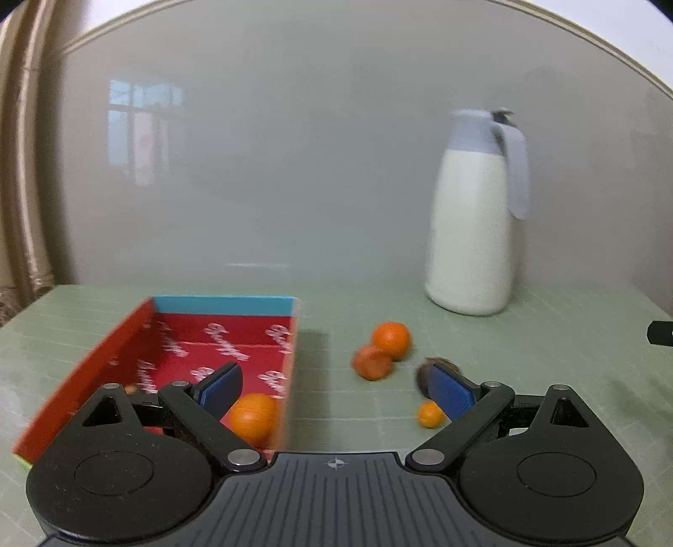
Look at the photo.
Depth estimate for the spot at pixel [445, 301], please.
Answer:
~399 mm.
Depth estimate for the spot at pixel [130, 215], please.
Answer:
~474 mm.
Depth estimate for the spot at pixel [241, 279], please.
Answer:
~515 mm.
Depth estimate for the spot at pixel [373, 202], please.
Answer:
~466 mm.
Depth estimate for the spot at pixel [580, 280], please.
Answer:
~499 mm.
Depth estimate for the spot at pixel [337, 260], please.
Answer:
~501 mm.
